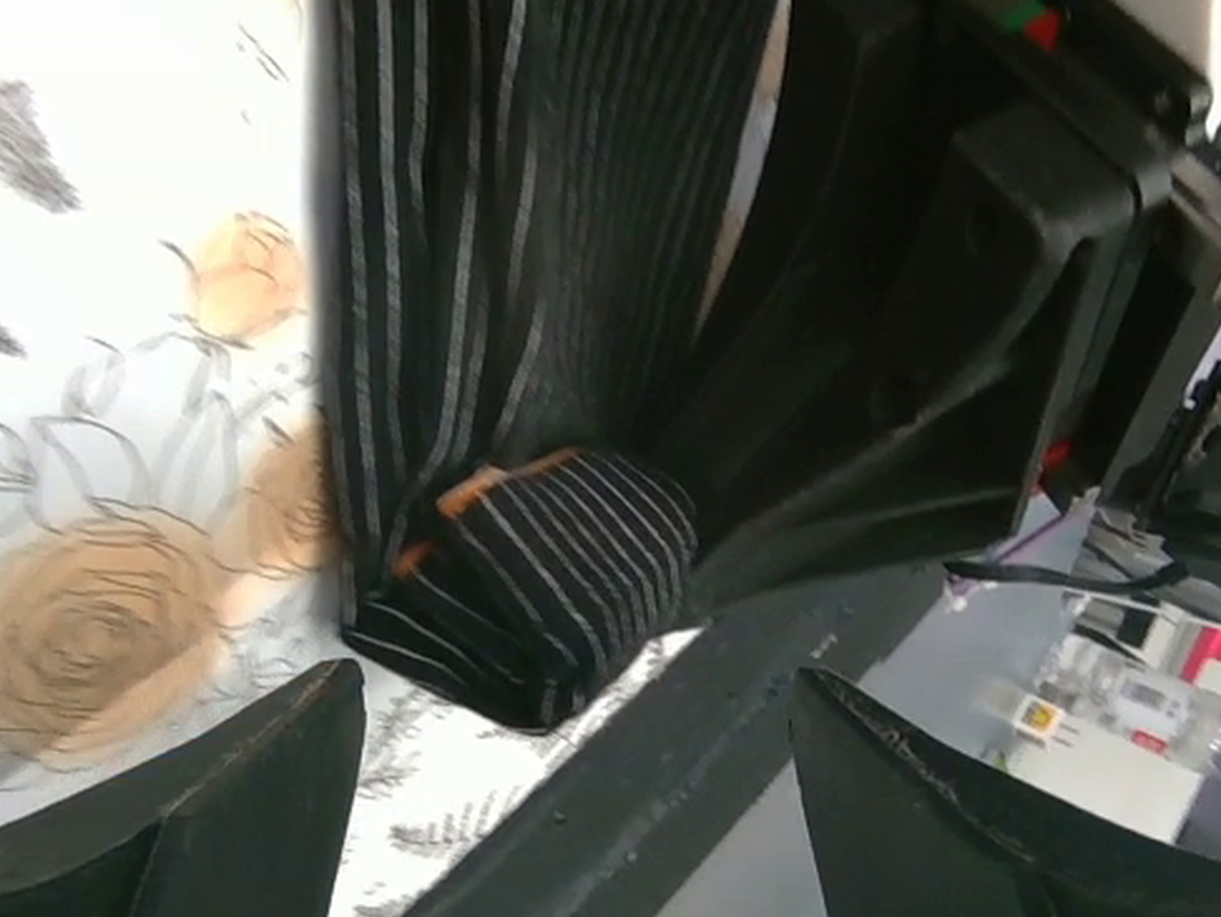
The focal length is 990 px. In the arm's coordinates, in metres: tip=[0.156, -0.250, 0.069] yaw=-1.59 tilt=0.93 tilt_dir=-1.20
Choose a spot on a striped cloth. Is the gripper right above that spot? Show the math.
Striped cloth: pixel (528, 157)
Spot straight below the gripper: (386, 587)
Offset right in the image ≈ 0.034 m
Offset up in the image ≈ 0.067 m
Image right, in the arm's axes = (cos(yaw), sin(yaw)) = (cos(-1.59), sin(-1.59)) = (-0.019, -1.000)
Image up, in the arm's axes = (-sin(yaw), cos(yaw)) = (1.000, -0.019)
Move = offset right × image right + offset up × image up = 0.034 × (-0.019, -1.000) + 0.067 × (1.000, -0.019) = (0.066, -0.035) m
Goal = tip + move = (0.156, -0.250) + (0.066, -0.035) = (0.222, -0.285) m
Length of the move = √(0.066² + (-0.035)²) = 0.075 m
Lined up (within 0.02 m)? 0.075 ≥ 0.02, so no
